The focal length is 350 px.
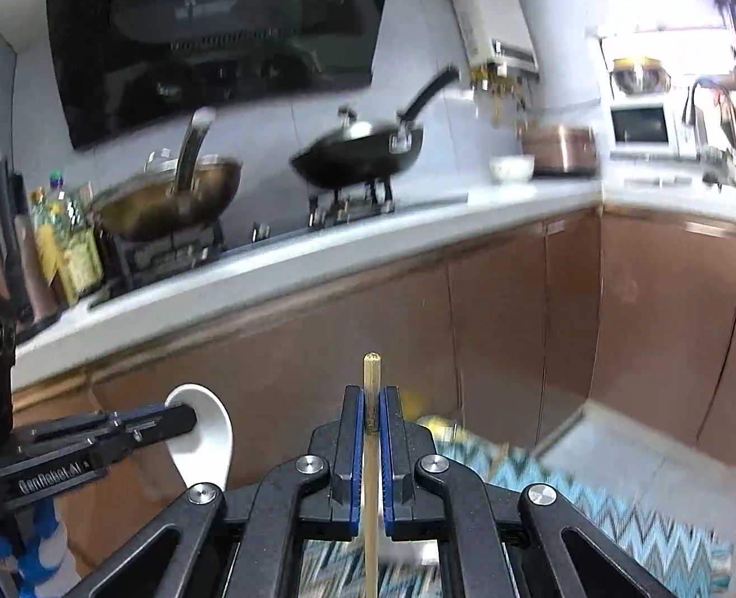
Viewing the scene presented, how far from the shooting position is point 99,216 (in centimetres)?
48.7

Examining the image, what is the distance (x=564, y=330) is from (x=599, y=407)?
1.429 ft

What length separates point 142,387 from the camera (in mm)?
365

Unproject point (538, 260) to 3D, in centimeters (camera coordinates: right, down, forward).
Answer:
(36.4, -8.5, 67.4)

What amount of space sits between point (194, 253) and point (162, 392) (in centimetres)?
32.0

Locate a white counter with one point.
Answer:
[363, 239]

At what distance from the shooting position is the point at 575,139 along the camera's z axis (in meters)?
1.030

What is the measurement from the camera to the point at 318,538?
0.066 meters

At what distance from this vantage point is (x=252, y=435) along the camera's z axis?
0.453 m

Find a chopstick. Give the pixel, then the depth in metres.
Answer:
[372,374], 0.119 metres

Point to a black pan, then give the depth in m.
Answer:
(357,155), 0.644 m

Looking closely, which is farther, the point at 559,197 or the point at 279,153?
the point at 279,153

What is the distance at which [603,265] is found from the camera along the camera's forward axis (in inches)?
32.66

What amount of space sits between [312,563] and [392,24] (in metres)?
1.491

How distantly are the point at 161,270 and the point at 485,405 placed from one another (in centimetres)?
69.9

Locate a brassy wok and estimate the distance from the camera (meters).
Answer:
(173, 201), 0.491 meters

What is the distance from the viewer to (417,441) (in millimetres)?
90

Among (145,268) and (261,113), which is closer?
(145,268)

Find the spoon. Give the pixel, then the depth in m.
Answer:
[206, 447], 0.170 m

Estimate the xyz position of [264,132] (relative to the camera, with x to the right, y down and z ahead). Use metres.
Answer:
(-0.298, -0.480, 0.885)

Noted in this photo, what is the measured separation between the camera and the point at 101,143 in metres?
0.663

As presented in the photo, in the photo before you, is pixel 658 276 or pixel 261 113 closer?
pixel 658 276
